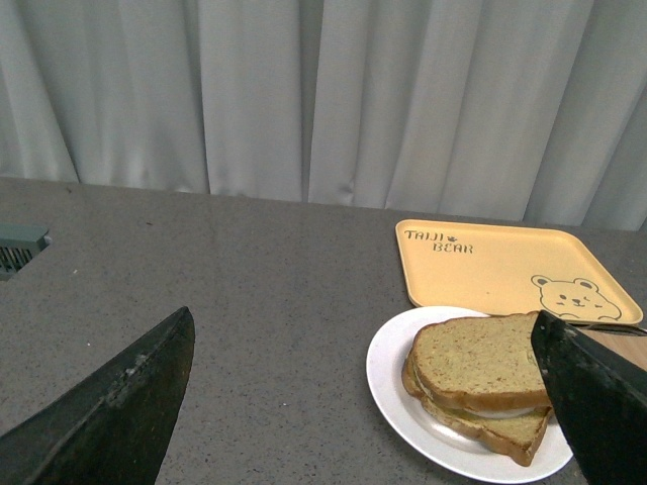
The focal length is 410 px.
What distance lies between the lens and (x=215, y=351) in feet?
1.460

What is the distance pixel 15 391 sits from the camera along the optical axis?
0.391m

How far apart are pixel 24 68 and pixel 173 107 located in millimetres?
239

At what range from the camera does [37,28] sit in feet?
2.066

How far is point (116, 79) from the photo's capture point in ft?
2.193

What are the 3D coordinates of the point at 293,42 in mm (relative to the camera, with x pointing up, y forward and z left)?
(308, 601, 44)

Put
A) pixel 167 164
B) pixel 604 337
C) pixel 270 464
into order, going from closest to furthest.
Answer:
pixel 270 464 → pixel 604 337 → pixel 167 164

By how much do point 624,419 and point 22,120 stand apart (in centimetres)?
89.0

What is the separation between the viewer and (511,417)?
0.355 m

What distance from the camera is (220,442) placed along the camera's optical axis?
0.357 m

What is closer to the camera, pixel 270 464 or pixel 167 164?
pixel 270 464

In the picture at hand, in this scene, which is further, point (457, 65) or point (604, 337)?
point (457, 65)

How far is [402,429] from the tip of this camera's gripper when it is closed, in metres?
0.282

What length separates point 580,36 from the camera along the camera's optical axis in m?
0.578

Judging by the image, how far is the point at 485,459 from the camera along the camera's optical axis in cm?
33.6

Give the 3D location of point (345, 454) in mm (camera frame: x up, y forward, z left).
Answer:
(-182, 355, -20)

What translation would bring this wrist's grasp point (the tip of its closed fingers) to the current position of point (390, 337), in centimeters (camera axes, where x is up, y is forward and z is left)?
(-7.9, 33.7, -6.3)

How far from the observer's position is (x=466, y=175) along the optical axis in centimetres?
70.3

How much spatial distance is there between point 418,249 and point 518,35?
1.117ft

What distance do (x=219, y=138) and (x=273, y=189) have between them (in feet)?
0.421

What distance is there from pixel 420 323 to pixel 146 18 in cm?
57.9

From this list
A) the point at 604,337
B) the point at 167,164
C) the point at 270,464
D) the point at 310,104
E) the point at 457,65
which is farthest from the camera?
the point at 167,164

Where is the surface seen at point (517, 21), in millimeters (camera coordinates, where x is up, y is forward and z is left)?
(322, 567, -275)

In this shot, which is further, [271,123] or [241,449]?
[271,123]

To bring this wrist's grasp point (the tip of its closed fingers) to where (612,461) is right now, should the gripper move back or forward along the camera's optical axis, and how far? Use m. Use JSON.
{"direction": "back", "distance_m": 0.026}

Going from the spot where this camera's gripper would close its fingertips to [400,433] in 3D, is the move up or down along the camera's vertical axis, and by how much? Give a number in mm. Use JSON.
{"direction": "down", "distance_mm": 138}

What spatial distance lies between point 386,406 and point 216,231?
0.410 m
